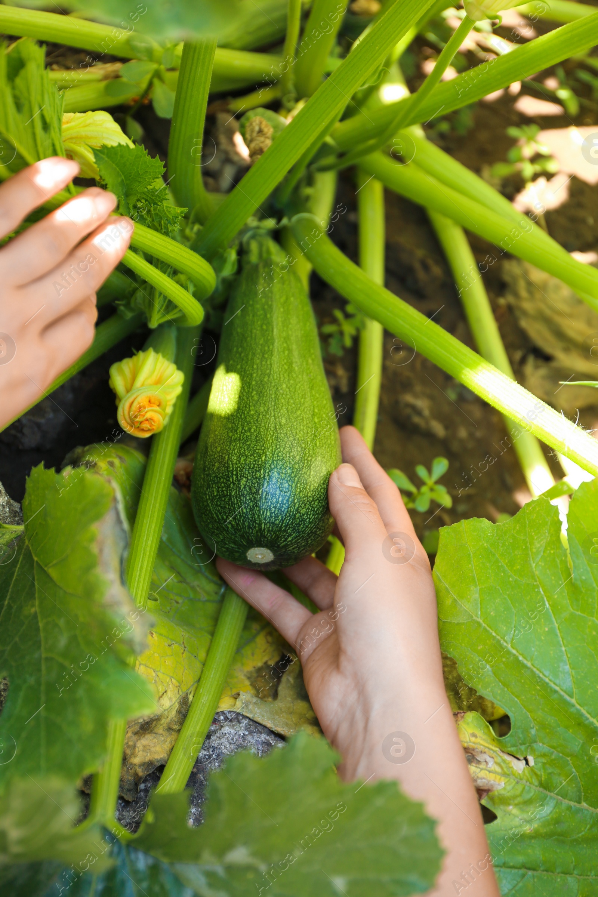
Can the hand, opened 60 millimeters, get around the small weed sprout near (426, 489)? Answer yes or no.
Yes.

From this photo, how wide is the green zucchini? A rough figure will do.
66 millimeters.

How far is the small weed sprout near (426, 489) from me, looking through this camera? A rough figure will do.
551 millimeters.

How long would the green zucchini be if I held it up to a ruler? A rough figure will do.
165 millimeters.

Kindly provide the distance between the small weed sprout near (426, 489) and the thick zucchini stalk near (146, 546). A rough figure will do.
191 millimeters.

